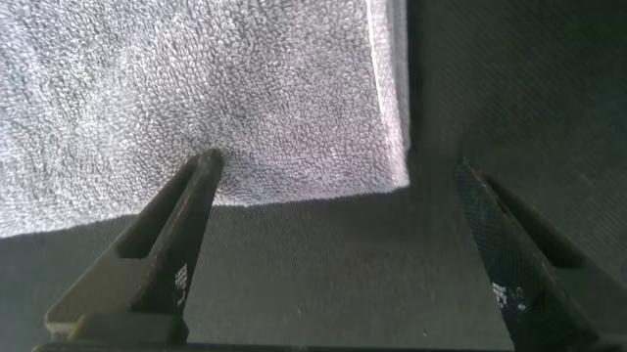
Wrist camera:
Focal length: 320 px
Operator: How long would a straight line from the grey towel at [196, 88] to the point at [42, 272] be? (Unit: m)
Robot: 0.177
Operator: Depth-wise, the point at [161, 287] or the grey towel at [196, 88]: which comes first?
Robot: point at [161, 287]
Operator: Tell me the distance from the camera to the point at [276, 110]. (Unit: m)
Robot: 0.128
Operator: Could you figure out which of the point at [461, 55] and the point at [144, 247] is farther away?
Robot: point at [461, 55]
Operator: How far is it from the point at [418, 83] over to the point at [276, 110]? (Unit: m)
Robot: 0.055
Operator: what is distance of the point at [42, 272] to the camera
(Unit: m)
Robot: 0.203
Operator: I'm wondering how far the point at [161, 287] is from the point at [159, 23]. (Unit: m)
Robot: 0.096
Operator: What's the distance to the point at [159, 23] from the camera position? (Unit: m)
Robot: 0.118
